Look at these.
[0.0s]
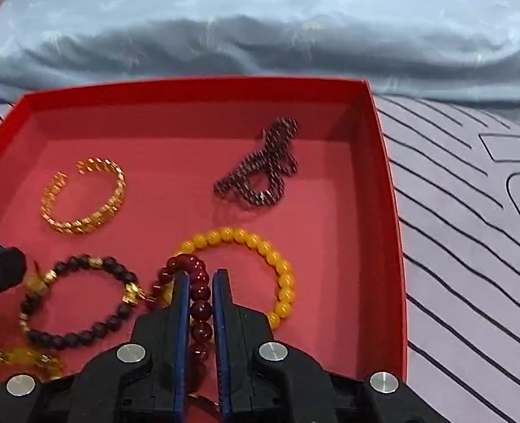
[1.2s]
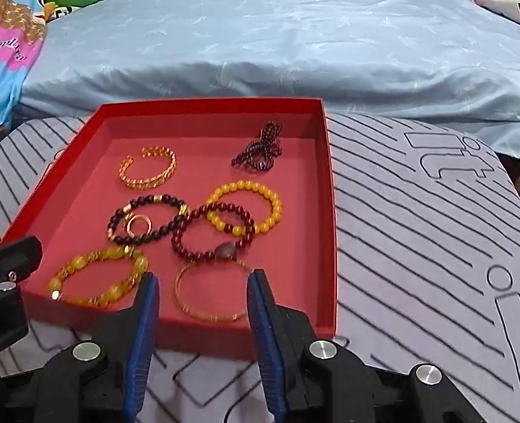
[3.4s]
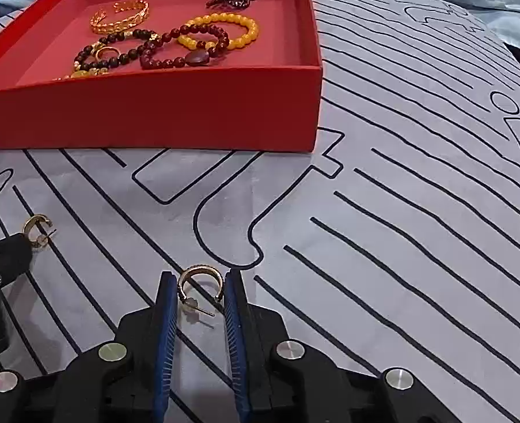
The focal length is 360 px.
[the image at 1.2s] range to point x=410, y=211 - 295 millimetres.
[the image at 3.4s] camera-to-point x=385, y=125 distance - 192 millimetres.
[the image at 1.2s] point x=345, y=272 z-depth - 258 millimetres.
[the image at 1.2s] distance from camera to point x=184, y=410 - 190 millimetres.
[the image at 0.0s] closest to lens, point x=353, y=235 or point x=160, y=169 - Point x=353, y=235.
